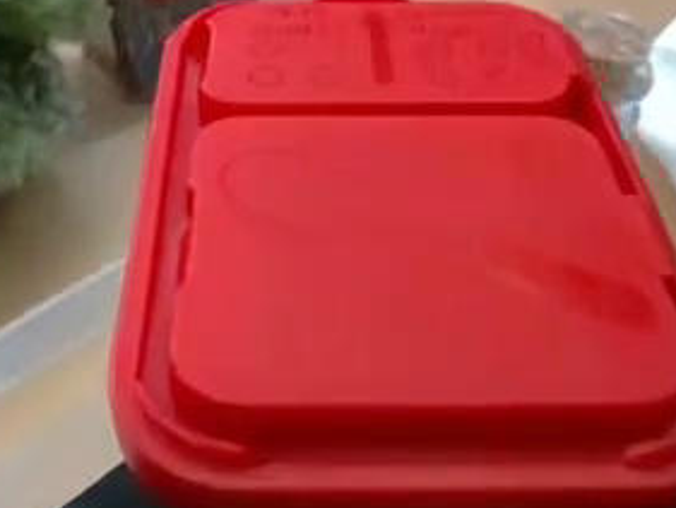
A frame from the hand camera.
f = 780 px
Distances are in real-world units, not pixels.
The vector from point (593, 215) to point (458, 78) has a length of 2 centimetres.
The camera depth at point (593, 215) is 7 centimetres.
The vector from point (301, 338) to point (188, 140) has a length of 3 centimetres.
The depth of point (188, 140) is 7 centimetres.
The camera depth at point (301, 338) is 6 centimetres.
The camera is separated from point (340, 162) by 7 centimetres.
